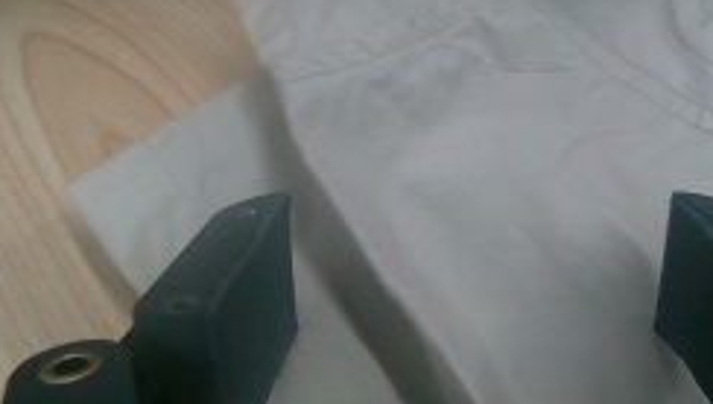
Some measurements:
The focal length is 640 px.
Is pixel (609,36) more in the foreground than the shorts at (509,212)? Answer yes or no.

No

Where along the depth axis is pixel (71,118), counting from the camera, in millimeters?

139 millimeters

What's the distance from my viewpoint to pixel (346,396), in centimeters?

8.9 centimeters

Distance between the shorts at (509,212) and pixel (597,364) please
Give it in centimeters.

2.6 centimeters

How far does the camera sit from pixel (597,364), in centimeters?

8.7 centimeters

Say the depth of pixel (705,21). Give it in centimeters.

14.0 centimeters

